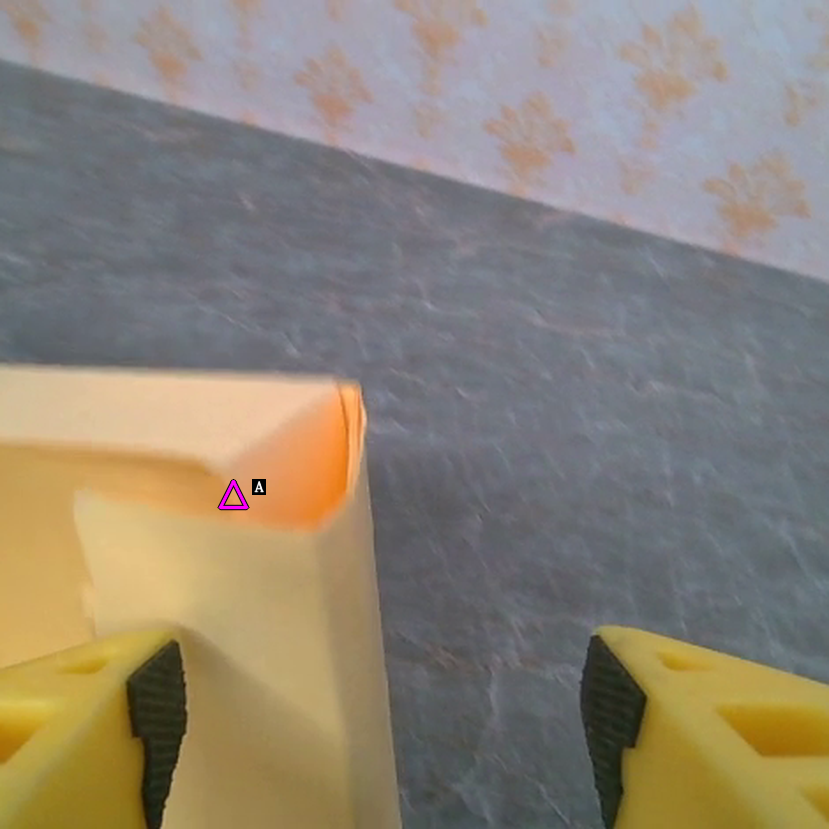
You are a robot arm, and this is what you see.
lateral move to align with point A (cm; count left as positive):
2.0
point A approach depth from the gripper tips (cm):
0.9
